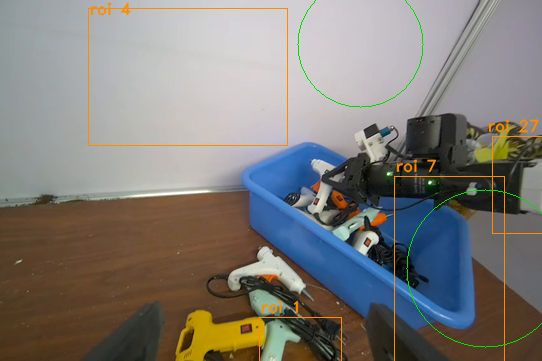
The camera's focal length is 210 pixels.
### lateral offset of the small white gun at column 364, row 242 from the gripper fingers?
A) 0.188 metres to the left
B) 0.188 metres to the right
B

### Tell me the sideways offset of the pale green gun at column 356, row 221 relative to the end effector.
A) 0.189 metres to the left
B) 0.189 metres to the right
B

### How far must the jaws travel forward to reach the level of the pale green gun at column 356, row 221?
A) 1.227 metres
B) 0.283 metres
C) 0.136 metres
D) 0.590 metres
B

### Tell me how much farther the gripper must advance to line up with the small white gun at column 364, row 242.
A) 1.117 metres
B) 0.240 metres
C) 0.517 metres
B

